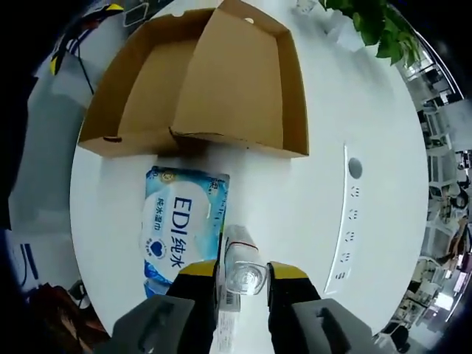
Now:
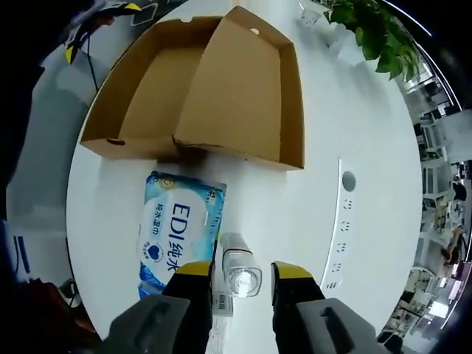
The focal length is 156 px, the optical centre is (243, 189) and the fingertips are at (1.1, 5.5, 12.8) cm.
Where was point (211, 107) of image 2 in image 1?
[208, 96]
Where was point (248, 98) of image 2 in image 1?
[246, 86]
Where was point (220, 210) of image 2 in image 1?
[224, 202]
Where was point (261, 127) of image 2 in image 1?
[262, 114]
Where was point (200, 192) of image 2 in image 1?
[202, 184]
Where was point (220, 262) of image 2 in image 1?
[224, 258]
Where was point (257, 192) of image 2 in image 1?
[260, 182]
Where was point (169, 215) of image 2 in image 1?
[171, 210]
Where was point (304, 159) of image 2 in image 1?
[308, 147]
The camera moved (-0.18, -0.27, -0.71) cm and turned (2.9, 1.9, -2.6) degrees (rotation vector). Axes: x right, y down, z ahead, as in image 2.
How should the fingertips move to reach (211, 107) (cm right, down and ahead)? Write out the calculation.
In image 1: (208, 96)
Lens distortion: too large to triangulate
Depth by eye ~ 15.1 cm
Right of the camera ~ -3.5 cm
Down from the camera ~ -9.0 cm
From the fingertips = (right, down, depth) - fingertips = (-3.5, -9.0, 15.1) - (1.1, 5.5, 12.8) = (-4.6, -14.5, 2.3) cm
Would closing now pinch that exact spot? no
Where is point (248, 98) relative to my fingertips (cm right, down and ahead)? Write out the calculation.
In image 1: (246, 86)
Lens distortion: too large to triangulate
Depth by eye ~ 19.6 cm
Right of the camera ~ 0.7 cm
Down from the camera ~ -13.1 cm
From the fingertips = (right, down, depth) - fingertips = (0.7, -13.1, 19.6) - (1.1, 5.5, 12.8) = (-0.4, -18.6, 6.8) cm
Would closing now pinch that exact spot? no
